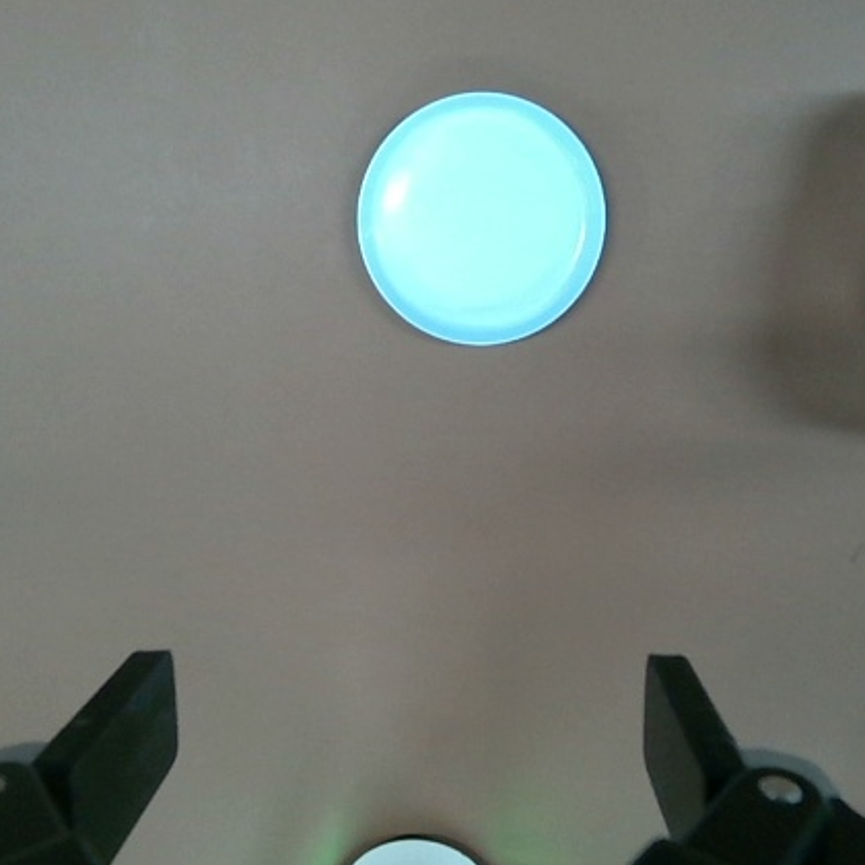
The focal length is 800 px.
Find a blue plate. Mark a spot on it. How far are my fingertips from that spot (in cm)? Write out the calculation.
Where the fingertips would meet: at (409, 700), depth ≈ 16.4 cm
Blue plate: at (482, 194), depth ≈ 60.2 cm
Forward = object depth − fingertip depth = 60.2 − 16.4 = 43.8 cm
Right of the fingertips ≈ 2.8 cm
Down from the fingertips ≈ -21.6 cm
Straight-line distance = √(forward² + right² + down²) = √(43.8² + 2.8² + (-21.6)²) = 48.9 cm
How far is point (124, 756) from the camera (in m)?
0.13
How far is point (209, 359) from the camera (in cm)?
64.1
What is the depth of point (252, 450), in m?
0.66
